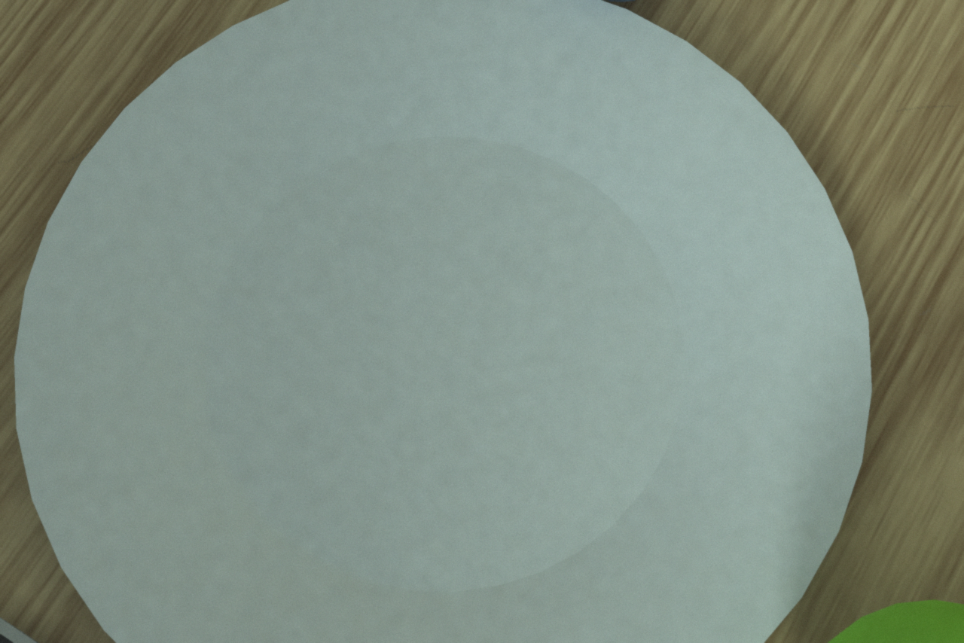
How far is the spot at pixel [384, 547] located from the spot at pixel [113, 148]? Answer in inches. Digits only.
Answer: 6.1
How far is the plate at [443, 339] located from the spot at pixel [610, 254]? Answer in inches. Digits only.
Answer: 2.4
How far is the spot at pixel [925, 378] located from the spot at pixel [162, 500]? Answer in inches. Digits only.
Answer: 9.3
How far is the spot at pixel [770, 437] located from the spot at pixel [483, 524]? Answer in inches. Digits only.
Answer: 3.5
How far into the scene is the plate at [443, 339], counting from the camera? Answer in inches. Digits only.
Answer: 18.8
